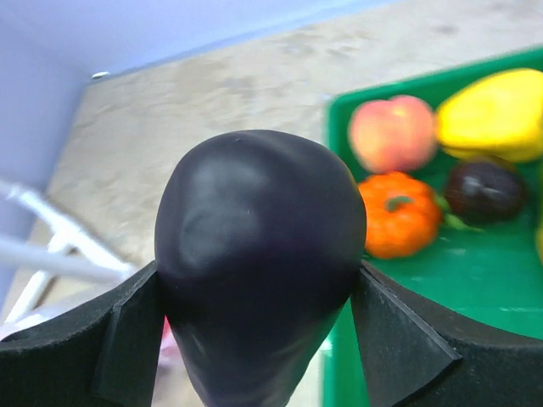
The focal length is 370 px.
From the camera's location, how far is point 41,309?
1.872ft

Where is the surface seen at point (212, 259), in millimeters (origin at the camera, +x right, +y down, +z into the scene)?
(-17, 16, 107)

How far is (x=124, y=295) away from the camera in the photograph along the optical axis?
0.105 m

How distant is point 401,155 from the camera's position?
1.116 ft

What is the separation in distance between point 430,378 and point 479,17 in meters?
0.474

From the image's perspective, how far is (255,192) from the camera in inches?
4.17

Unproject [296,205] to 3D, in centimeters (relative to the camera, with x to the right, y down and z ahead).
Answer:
(0.7, 0.1, 10.8)

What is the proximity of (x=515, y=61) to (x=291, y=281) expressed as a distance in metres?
0.329

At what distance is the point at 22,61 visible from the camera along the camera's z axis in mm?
701

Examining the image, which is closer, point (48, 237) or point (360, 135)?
point (360, 135)

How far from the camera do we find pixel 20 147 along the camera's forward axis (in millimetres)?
691

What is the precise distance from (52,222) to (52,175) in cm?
16.3

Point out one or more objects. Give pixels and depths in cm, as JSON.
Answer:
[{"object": "yellow pepper", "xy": [502, 114], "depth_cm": 30.7}, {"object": "dark plum", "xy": [487, 191], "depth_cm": 29.7}, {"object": "pumpkin", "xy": [400, 214], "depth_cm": 32.2}, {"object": "purple eggplant", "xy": [259, 246], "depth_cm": 10.6}]

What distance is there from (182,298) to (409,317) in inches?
2.66

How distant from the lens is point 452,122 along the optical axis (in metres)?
0.336

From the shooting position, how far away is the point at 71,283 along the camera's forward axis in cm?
56.9

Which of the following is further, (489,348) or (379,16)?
(379,16)

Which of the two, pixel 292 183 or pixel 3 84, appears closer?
pixel 292 183
